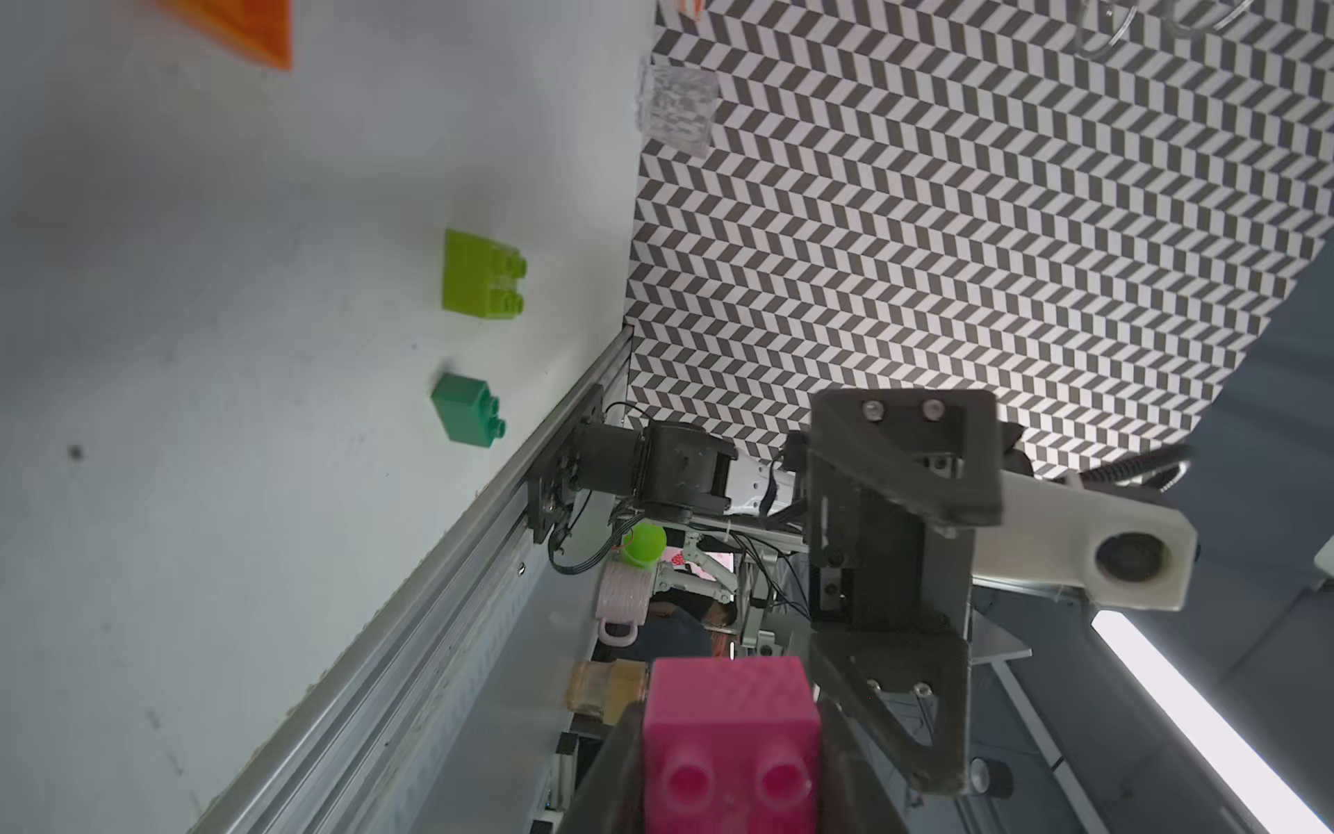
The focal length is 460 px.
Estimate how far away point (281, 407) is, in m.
0.134
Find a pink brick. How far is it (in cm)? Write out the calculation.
Pixel: (729, 714)
Edges: (644, 745), (819, 745)
Size in the image = 819 - 644 = 175 px
True size ≈ 2.8 cm
Depth = focal length · true size / size in the image = 460 · 2.8 / 175 = 7.4 cm
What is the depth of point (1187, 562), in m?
0.170
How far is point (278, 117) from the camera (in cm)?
11.7
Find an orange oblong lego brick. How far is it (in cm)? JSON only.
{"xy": [252, 24], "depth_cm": 10.3}
